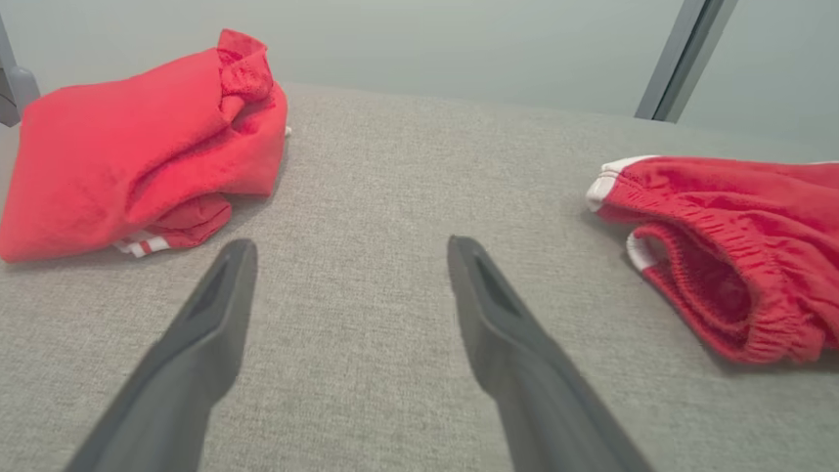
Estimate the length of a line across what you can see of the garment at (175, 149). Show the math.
Physical span ≈ 15.0 cm
Edges: (4, 211), (286, 110)
Apparent span = √((286 - 4)² + (211 - 110)²) = 300 px
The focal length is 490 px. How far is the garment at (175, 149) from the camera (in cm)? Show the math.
Depth = focal length × physical span / apparent span = 490 × 15.0 / 300 = 24.5 cm
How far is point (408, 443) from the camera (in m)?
0.169
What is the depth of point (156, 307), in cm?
21.2
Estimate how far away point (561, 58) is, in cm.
66.6
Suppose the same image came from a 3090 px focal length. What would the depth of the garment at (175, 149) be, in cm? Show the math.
Depth = focal length × physical span / apparent span = 3090 × 15.0 / 300 = 154.5 cm
